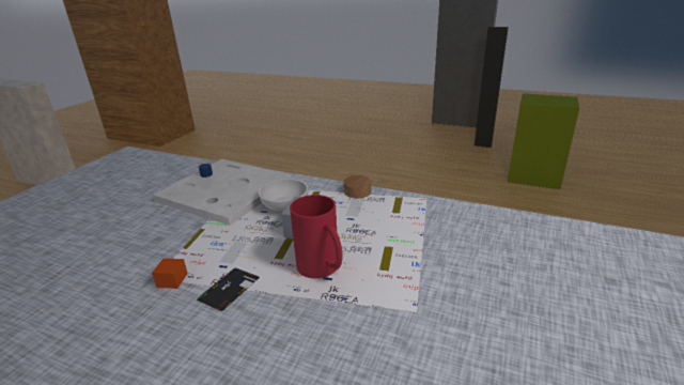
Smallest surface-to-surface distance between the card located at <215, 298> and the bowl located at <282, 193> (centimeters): 16
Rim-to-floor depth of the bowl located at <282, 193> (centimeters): 3
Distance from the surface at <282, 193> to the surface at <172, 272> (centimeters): 31
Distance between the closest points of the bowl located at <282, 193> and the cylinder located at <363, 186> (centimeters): 8
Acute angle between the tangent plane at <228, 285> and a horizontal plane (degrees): 0
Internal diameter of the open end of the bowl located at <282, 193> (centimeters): 9
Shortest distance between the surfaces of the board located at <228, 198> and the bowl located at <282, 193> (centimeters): 1
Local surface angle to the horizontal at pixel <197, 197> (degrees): 0
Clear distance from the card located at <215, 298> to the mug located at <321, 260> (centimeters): 6
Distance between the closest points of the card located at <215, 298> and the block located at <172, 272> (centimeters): 4
